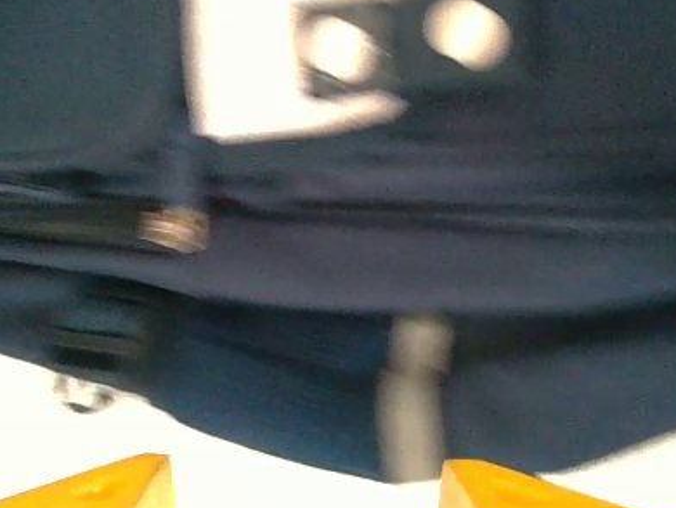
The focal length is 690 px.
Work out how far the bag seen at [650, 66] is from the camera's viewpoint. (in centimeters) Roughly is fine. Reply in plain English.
Its depth is about 15 cm.
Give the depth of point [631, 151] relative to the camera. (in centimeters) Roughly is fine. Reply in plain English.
It's 16 cm away.
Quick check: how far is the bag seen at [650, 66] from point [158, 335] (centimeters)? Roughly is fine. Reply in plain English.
About 15 cm apart.
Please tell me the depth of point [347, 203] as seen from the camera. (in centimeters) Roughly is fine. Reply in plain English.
Roughly 18 cm from the viewpoint.
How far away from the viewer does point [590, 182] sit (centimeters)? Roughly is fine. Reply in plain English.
That's 16 cm.
